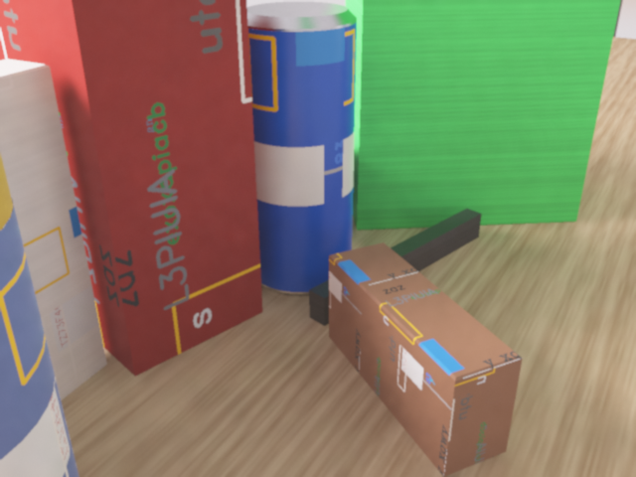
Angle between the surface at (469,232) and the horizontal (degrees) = 90°
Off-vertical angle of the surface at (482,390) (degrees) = 0°
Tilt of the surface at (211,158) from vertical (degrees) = 0°
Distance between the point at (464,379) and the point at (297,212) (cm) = 12.4 cm
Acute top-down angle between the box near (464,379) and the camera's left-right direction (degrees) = 65°
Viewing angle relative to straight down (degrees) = 62°
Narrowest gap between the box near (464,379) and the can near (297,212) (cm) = 3.1 cm
